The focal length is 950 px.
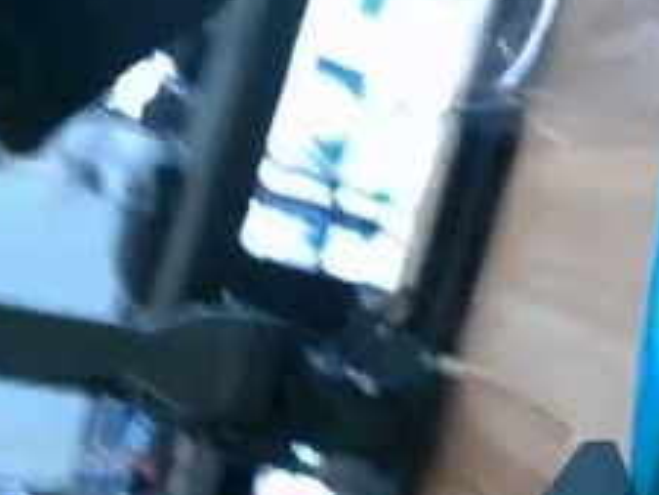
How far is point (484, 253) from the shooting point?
2.079 ft

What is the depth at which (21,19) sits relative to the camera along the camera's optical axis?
238mm

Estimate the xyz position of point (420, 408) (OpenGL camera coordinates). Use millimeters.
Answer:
(61, -106, -626)

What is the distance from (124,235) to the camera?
44.31 inches

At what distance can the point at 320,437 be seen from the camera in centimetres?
62.3

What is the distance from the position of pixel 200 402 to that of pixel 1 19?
37.5 centimetres

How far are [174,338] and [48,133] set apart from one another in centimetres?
35.8

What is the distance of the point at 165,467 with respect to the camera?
3.838 feet

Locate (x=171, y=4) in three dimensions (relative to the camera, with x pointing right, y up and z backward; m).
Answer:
(-0.032, 0.053, -0.225)

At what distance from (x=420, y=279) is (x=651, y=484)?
588 mm

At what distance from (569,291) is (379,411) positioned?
0.179m

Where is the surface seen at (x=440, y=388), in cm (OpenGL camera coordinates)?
(7.4, -9.2, -62.5)

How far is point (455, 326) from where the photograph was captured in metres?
0.636

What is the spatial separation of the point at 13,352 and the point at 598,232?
1.098ft

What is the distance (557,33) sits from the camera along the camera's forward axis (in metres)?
0.615

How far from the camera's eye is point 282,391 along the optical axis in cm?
61.1

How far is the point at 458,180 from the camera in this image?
0.658m
